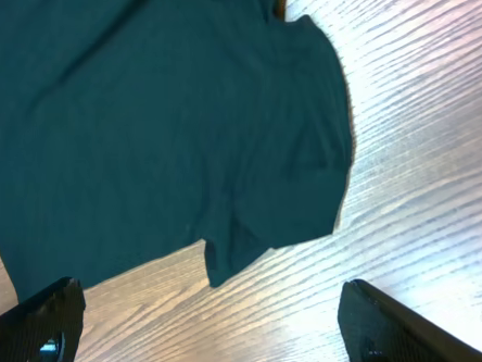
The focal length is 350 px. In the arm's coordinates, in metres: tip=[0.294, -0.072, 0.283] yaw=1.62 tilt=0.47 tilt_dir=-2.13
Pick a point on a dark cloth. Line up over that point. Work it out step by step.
Dark cloth: pixel (144, 102)
Where the gripper would land: (321, 159)
Offset right in the picture ≈ -0.214 m
Offset up in the picture ≈ 0.057 m
Picture right, in the arm's axes = (cos(yaw), sin(yaw)) = (cos(1.62), sin(1.62)) = (-0.049, 0.999)
Picture up, in the arm's axes = (-sin(yaw), cos(yaw)) = (-0.999, -0.049)
Move = offset right × picture right + offset up × picture up = -0.214 × (-0.049, 0.999) + 0.057 × (-0.999, -0.049) = (-0.046, -0.217) m
New position = tip + move = (0.294, -0.072) + (-0.046, -0.217) = (0.248, -0.289) m
Distance to move = √((-0.046)² + (-0.217)²) = 0.222 m
Lined up before the move (within 0.02 m)? 0.222 ≥ 0.02, so no
